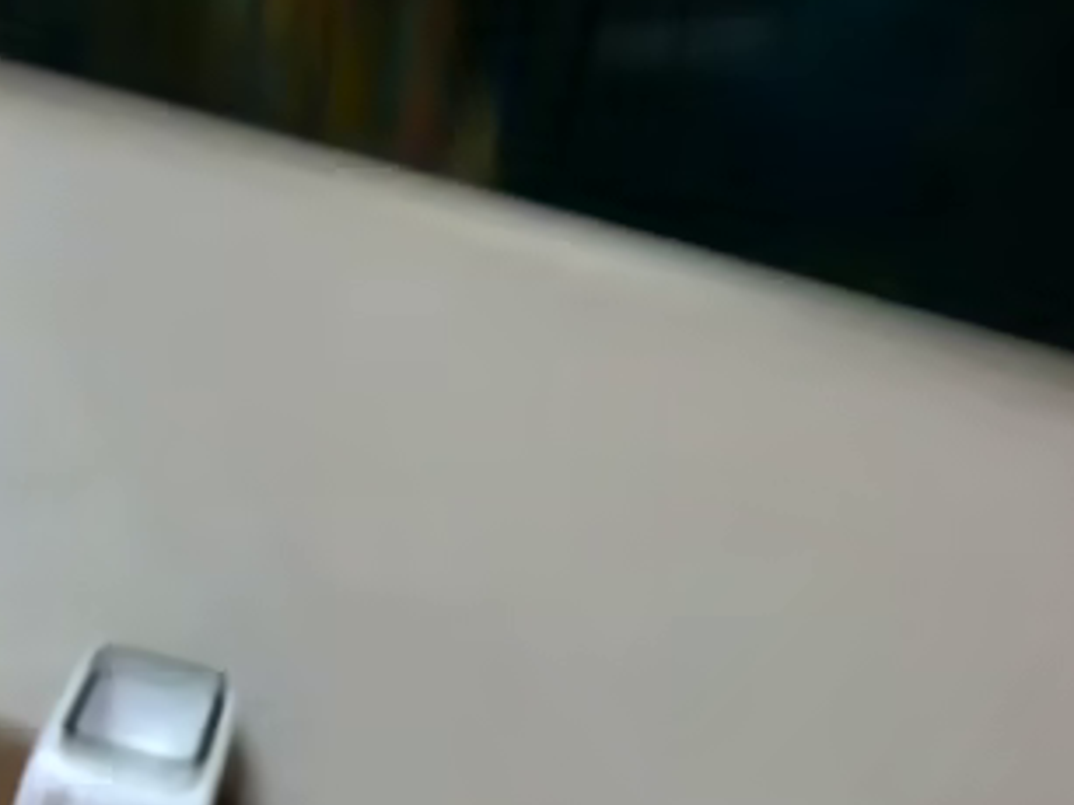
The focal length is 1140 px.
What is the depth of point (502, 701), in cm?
63.0
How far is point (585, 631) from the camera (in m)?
0.61
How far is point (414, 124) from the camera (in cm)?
62.4
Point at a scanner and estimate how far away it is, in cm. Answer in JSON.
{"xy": [131, 778], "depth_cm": 53.4}
